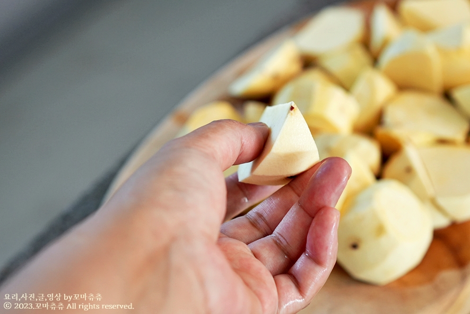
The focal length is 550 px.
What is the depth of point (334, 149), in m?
0.292
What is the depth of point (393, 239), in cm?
25.9
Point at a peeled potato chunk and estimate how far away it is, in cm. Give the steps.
Location: (383, 232)
Endpoints: (359, 279), (407, 187)
Span in the image = sqrt((407 - 359)**2 + (279 - 187)**2) = 104 px
Actual span ~ 5.0 cm
Depth = focal length * actual span / span in the image = 550 * 5.0 / 104 = 26.4 cm
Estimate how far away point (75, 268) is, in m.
0.179
